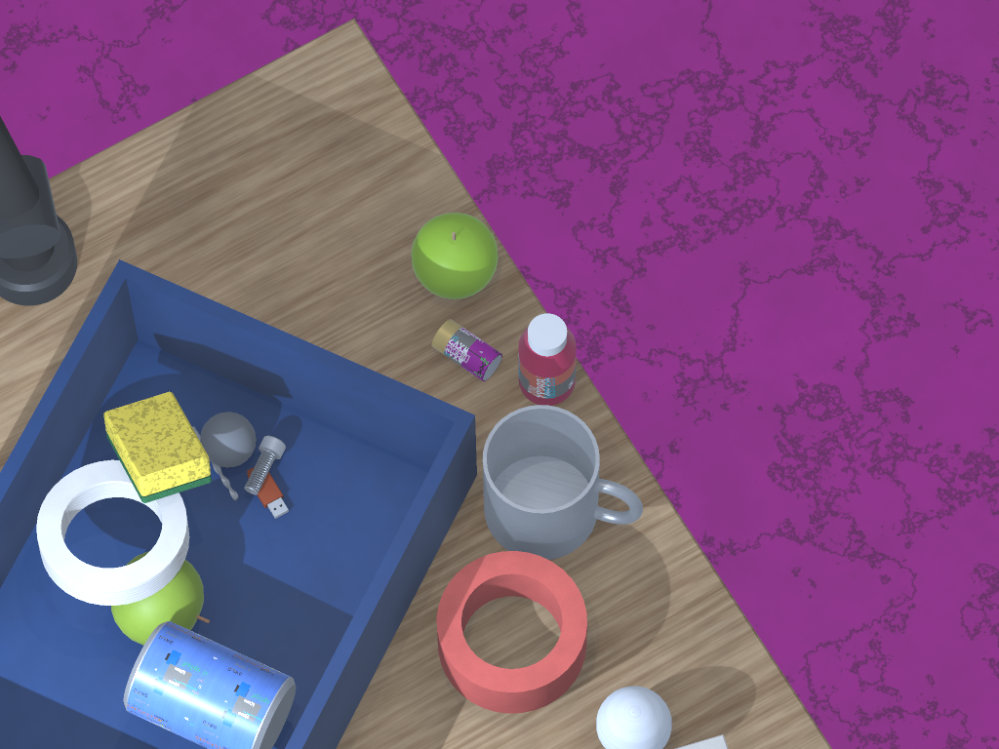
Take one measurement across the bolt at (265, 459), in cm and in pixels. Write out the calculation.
Real size: about 4.7 cm
Endpoints: (249, 492), (276, 438)
Size in the image = sqrt((276 - 249)^2 + (492 - 438)^2) = 60 px
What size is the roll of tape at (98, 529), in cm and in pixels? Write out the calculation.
Real size: about 11.6 cm
Endpoints: (44, 500), (177, 572)
Size in the image = sqrt((177 - 44)^2 + (572 - 500)^2) = 151 px
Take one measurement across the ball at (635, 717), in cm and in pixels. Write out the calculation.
Real size: about 5.5 cm
Endpoints: (597, 717), (670, 717)
Size in the image = 670 - 597 = 73 px
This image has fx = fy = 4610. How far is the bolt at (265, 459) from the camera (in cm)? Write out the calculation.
Distance from the camera = focal length * real size / size in the image = 4610 * 4.7 / 60 = 361.1 cm
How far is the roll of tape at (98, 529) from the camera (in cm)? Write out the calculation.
Distance from the camera = focal length * real size / size in the image = 4610 * 11.6 / 151 = 354.1 cm
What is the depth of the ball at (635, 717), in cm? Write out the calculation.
Distance from the camera = focal length * real size / size in the image = 4610 * 5.5 / 73 = 347.3 cm
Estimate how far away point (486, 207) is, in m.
4.41
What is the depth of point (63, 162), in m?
4.43
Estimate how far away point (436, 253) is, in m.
3.57
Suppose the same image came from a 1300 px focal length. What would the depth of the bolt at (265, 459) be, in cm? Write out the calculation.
Distance from the camera = focal length * real size / size in the image = 1300 * 4.7 / 60 = 101.8 cm
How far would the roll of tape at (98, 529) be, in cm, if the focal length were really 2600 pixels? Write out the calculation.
Distance from the camera = focal length * real size / size in the image = 2600 * 11.6 / 151 = 199.7 cm
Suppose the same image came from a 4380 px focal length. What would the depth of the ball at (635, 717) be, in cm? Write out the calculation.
Distance from the camera = focal length * real size / size in the image = 4380 * 5.5 / 73 = 330.0 cm
